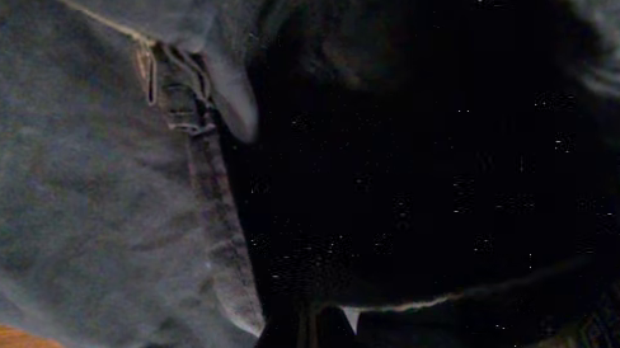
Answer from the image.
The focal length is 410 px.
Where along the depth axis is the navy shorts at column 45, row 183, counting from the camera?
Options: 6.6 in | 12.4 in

6.6 in

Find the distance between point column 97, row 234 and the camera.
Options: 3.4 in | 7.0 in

7.0 in

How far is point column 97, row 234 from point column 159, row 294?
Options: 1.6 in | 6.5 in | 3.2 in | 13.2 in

1.6 in

